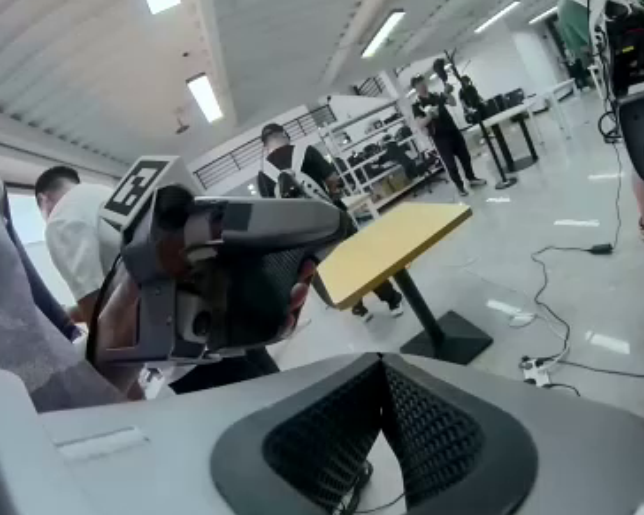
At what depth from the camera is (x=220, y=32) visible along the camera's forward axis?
1866 mm

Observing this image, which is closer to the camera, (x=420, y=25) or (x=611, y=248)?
(x=611, y=248)

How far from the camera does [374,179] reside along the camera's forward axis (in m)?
3.71

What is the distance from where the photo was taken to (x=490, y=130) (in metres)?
2.61

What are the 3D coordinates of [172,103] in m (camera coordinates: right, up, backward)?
(-1.627, 1.519, -2.440)

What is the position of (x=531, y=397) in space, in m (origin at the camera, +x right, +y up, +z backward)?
(0.059, -0.044, -0.061)

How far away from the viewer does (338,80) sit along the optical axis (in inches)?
134.32

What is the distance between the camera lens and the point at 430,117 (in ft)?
7.84

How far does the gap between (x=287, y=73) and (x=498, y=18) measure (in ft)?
11.73

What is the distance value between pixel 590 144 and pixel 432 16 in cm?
277.3

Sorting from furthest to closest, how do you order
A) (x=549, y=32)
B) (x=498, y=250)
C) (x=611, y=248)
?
(x=549, y=32) → (x=498, y=250) → (x=611, y=248)

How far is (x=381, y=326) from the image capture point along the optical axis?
1.83 meters

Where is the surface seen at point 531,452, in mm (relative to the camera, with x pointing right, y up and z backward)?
(43, -46, -43)

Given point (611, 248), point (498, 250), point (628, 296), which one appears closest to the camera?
point (628, 296)

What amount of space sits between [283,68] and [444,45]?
8.806ft

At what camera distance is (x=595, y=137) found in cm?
192.4

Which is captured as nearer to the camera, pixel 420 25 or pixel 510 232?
pixel 510 232

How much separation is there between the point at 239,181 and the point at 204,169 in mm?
621

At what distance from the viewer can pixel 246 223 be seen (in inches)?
6.32

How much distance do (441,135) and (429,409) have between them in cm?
306.1

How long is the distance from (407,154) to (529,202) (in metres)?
2.13

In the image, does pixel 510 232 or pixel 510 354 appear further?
pixel 510 232

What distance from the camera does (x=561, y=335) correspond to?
2.928 feet
